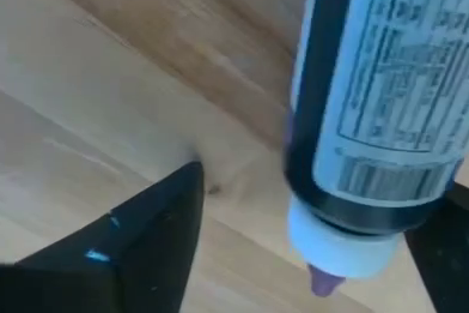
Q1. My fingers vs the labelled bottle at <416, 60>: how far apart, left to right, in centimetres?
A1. 1.0 cm right

